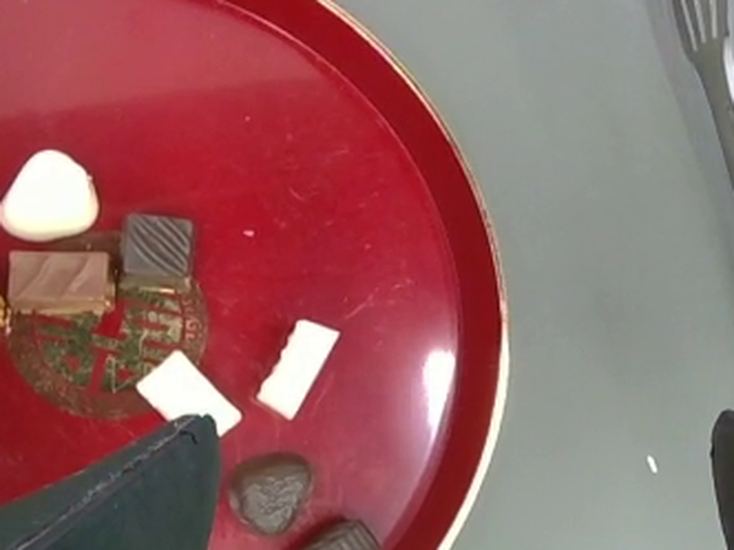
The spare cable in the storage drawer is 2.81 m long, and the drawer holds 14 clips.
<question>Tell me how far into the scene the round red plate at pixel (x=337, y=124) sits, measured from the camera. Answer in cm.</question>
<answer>37.0 centimeters</answer>
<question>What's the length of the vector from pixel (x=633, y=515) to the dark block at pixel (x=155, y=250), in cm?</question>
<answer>23.4 centimeters</answer>
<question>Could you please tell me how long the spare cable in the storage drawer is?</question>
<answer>2.81 m</answer>
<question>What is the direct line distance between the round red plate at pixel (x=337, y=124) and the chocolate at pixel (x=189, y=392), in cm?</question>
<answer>12.8 centimeters</answer>
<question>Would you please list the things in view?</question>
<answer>Red plate, white and brown chocolate-like pieces, fork, grey table, dark gripper fingers</answer>
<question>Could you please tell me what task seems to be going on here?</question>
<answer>The gripper seems to be handling small chocolate-like pieces on a round surface.</answer>
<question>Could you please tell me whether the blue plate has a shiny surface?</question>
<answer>The plate is red, not blue, and it looks shiny.</answer>
